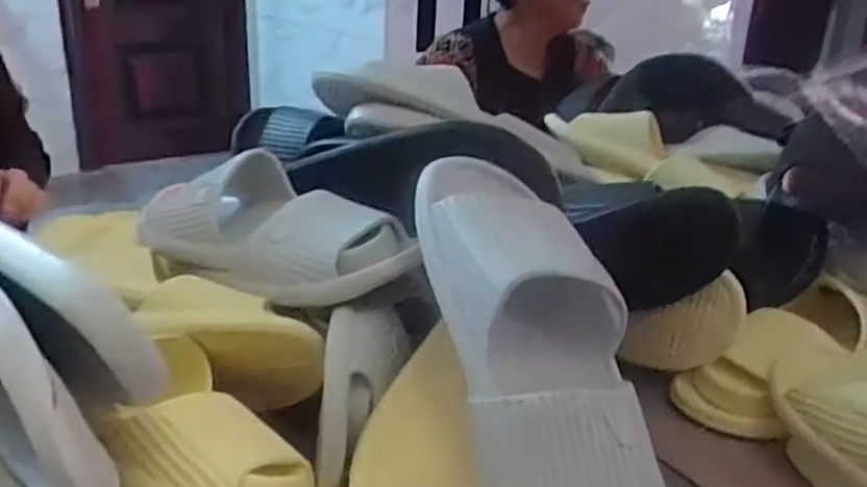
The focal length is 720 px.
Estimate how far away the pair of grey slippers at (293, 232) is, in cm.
59.8
